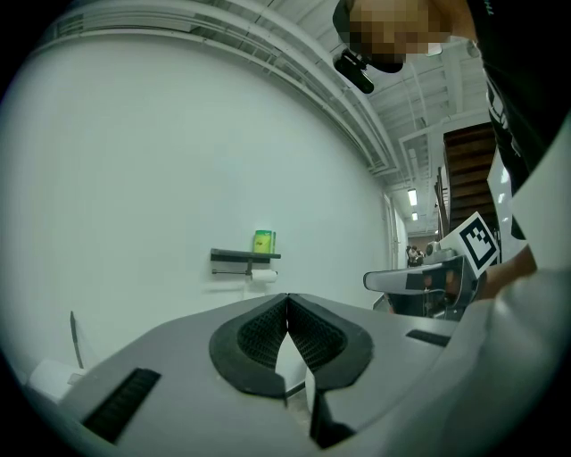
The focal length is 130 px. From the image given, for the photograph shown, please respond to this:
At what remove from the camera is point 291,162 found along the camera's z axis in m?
0.84

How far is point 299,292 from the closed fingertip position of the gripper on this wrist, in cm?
73.5

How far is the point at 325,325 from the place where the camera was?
0.204ft

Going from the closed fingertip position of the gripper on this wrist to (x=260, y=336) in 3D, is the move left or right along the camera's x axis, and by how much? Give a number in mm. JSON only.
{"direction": "left", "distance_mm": 23}

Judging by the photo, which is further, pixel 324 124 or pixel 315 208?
pixel 324 124

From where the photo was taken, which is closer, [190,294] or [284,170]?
[190,294]

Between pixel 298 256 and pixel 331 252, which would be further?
pixel 331 252

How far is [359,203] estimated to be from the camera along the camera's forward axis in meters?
1.50

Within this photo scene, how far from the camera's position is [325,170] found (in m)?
1.09

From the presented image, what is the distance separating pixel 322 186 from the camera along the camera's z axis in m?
1.03

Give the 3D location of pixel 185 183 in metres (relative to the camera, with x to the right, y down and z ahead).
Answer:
(-0.409, -0.182, 0.459)

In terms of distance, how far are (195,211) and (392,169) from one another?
276.9 cm

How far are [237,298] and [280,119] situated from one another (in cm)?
117.4

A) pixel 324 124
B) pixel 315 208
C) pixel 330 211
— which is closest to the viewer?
pixel 315 208

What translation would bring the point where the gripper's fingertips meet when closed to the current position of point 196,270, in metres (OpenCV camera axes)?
(-0.355, 0.114, 0.348)

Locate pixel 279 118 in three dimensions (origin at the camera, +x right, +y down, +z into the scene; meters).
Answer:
(-0.044, -0.814, 0.833)

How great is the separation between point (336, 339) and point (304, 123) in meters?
1.38

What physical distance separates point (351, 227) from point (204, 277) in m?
1.28

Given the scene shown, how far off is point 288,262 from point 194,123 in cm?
87.9

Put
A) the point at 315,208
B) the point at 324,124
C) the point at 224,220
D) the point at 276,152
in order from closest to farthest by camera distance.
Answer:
1. the point at 224,220
2. the point at 276,152
3. the point at 315,208
4. the point at 324,124

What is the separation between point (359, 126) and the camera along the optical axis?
1470mm

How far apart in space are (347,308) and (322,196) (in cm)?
101.2

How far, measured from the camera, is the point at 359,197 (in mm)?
1520

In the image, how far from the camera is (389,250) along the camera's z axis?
2279 millimetres

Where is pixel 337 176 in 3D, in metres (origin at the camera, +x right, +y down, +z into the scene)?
(0.506, -0.507, 1.217)

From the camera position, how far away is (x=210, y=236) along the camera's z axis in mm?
506

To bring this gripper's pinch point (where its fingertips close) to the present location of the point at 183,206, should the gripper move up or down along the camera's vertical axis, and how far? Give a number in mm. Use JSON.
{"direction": "up", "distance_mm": 138}
